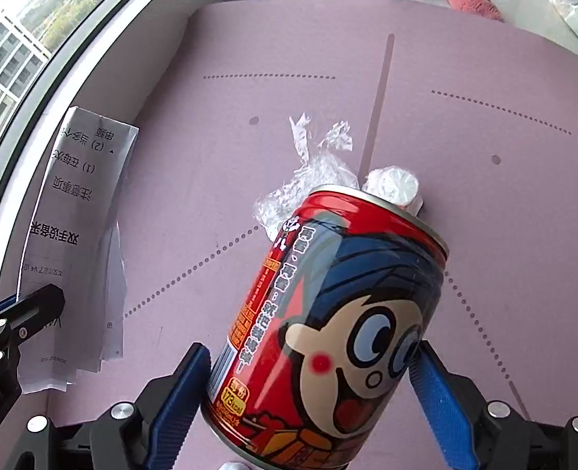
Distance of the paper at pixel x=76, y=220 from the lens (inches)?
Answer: 5.0 inches
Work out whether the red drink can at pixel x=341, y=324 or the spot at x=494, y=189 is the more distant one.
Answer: the spot at x=494, y=189
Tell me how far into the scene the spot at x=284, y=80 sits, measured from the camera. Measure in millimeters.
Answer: 546 millimeters
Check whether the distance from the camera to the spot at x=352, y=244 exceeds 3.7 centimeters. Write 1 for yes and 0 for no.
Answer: 1
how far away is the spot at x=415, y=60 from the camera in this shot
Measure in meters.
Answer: 0.496 meters
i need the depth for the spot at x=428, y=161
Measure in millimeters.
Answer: 434 millimeters
